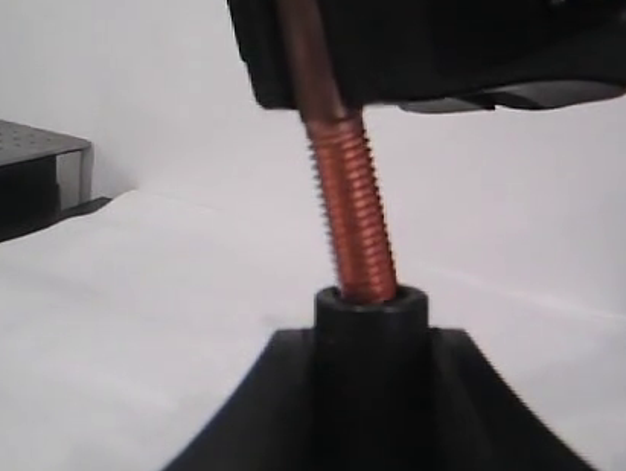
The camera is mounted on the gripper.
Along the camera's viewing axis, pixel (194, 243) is 79.8 cm out.
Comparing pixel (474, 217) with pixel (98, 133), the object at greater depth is pixel (98, 133).
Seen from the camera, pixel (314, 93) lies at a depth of 10.7 cm.
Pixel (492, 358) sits 62.6 cm from the camera.
